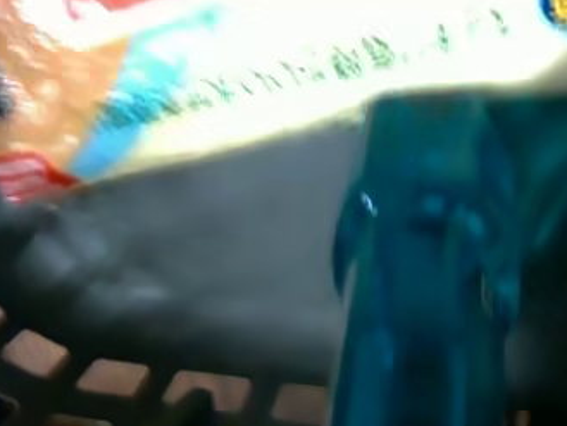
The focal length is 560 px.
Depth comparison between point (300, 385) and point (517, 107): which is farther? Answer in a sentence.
Comparing point (300, 385) with point (517, 107), the object at greater depth is point (300, 385).
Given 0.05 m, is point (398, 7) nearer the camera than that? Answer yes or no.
no
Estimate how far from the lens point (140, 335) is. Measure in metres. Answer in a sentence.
Seen from the camera, point (140, 335) lies at a depth of 0.192 m.
